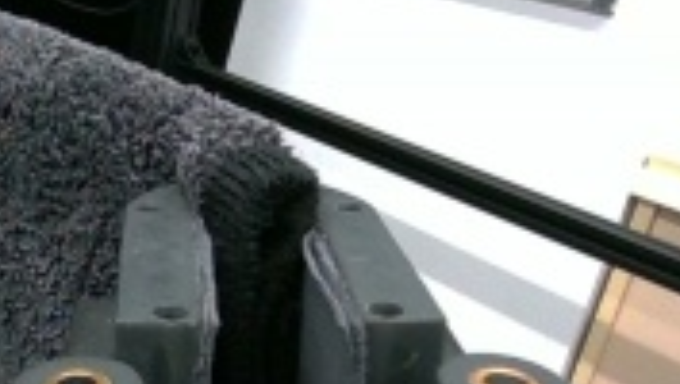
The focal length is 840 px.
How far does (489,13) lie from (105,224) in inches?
50.58

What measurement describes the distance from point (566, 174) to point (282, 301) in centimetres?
126.8

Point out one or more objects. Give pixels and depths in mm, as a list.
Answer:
- folded towel (13,201): 149 mm

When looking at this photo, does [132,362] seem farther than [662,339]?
No

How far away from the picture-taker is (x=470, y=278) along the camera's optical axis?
145.8 centimetres

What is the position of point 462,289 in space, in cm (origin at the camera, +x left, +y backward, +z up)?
(-19.8, -146.6, -16.5)

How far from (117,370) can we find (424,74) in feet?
4.528

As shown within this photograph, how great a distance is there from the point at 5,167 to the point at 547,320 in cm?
131.0

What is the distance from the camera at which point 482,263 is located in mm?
1441

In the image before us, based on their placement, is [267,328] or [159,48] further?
[159,48]

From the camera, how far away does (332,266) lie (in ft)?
0.305

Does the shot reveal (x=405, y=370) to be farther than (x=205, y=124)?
No

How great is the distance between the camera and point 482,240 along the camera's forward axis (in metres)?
1.437

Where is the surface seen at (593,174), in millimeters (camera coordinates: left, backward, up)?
(-357, -1305, 24)

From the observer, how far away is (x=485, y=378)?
3.06 inches

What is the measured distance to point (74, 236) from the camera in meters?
0.134

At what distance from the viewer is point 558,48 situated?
1.305 m

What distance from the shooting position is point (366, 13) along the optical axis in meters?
1.472
